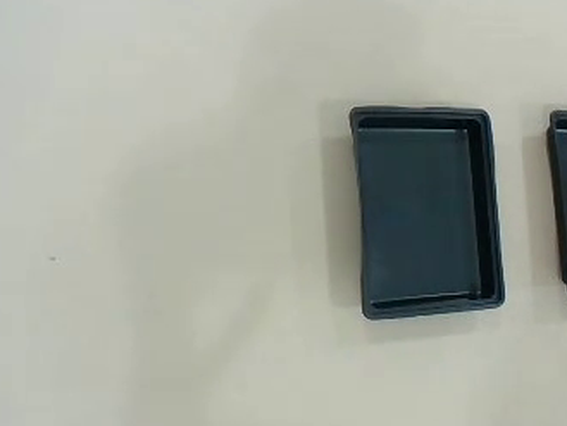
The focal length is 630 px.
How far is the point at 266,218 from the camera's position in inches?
22.04

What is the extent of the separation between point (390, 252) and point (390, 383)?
0.123 metres

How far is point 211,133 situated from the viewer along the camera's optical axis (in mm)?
561

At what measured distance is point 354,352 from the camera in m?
0.557

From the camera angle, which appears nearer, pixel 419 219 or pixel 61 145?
pixel 61 145

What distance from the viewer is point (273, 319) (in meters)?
0.551

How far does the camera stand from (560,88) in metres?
0.615

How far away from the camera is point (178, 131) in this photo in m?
0.558

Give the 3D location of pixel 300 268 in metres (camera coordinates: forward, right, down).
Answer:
(0.558, 0.015, 0.049)

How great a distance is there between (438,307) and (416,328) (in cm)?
3.7

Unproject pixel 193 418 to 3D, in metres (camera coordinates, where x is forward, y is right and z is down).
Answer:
(0.532, -0.084, 0.180)

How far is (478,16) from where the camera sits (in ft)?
2.003

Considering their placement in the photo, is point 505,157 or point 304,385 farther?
point 505,157

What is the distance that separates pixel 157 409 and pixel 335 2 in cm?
41.7

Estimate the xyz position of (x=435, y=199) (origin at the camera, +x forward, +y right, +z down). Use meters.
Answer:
(0.582, 0.144, -0.015)

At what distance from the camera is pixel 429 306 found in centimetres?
54.2

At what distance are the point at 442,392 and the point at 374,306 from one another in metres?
0.114

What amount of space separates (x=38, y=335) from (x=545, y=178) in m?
0.517

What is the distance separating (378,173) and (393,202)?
3.1 cm

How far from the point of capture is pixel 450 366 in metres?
0.567
